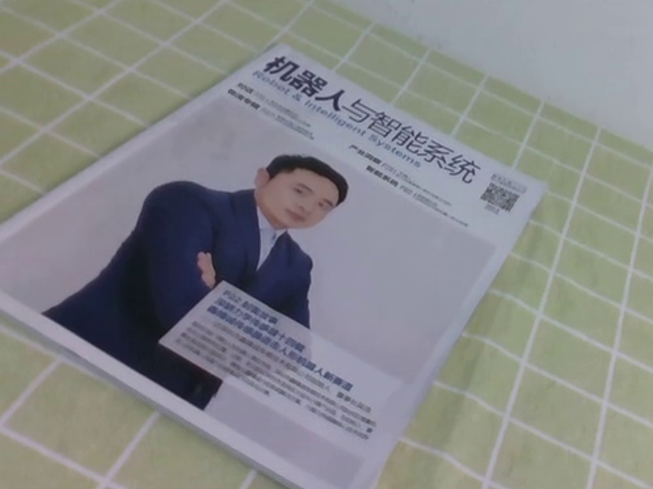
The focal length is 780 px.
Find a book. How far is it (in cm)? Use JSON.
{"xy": [272, 266], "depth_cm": 41.6}
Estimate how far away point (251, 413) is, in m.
0.35
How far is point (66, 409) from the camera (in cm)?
32.9
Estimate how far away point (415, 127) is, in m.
0.55
